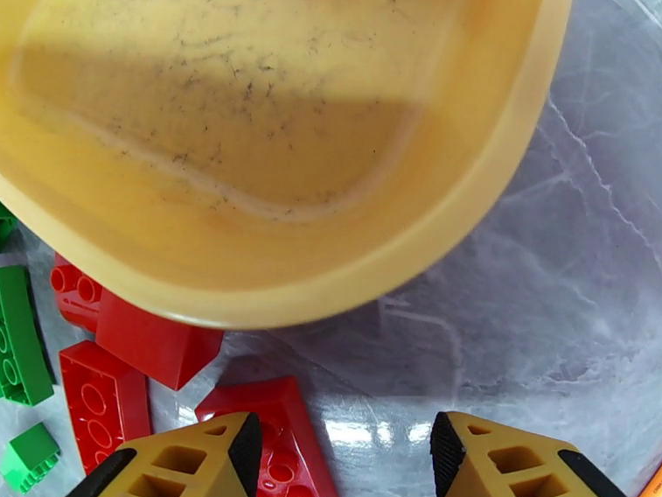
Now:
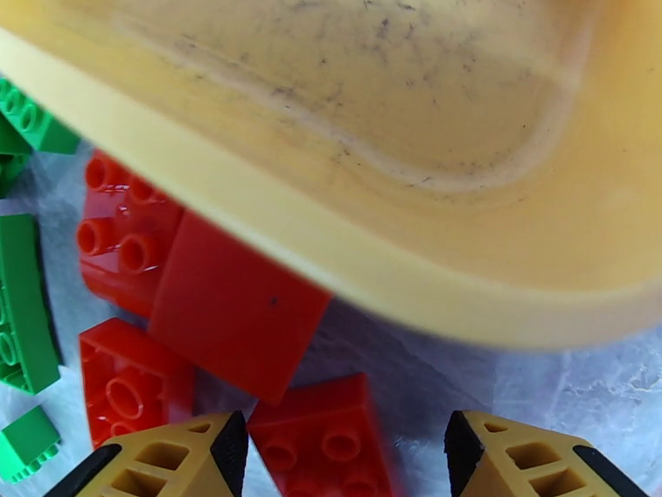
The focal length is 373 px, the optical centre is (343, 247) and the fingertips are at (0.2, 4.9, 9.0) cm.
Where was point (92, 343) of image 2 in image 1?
[68, 358]
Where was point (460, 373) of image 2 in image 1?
[349, 371]
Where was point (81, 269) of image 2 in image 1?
[58, 305]
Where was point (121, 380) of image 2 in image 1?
[89, 384]
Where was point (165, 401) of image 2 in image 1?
[118, 398]
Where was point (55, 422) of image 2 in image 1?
[54, 435]
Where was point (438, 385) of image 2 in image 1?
[330, 382]
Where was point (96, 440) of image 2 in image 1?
[78, 437]
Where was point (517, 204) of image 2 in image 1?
[364, 218]
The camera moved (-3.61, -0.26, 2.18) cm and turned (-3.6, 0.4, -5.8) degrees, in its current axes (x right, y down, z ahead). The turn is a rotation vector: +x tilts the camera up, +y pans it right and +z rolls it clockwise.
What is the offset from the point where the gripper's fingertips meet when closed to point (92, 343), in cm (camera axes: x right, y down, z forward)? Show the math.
Match in image 1: (68, 358)
Lens distortion: too large to triangulate
Depth: about 7.9 cm
Right of the camera: about -6.8 cm
Down from the camera: about 2.6 cm
From the fingertips = (right, down, depth) - fingertips = (-6.8, 2.6, 7.9) - (0.2, 4.9, 9.0) = (-7.0, -2.3, -1.1) cm
Between the fingers? no
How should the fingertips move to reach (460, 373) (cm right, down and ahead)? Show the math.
Match in image 1: (349, 371)
Lens distortion: too large to triangulate
Depth: about 9.7 cm
Right of the camera: about 3.3 cm
Down from the camera: about 3.6 cm
From the fingertips = (right, down, depth) - fingertips = (3.3, 3.6, 9.7) - (0.2, 4.9, 9.0) = (3.1, -1.3, 0.7) cm
Between the fingers? maybe
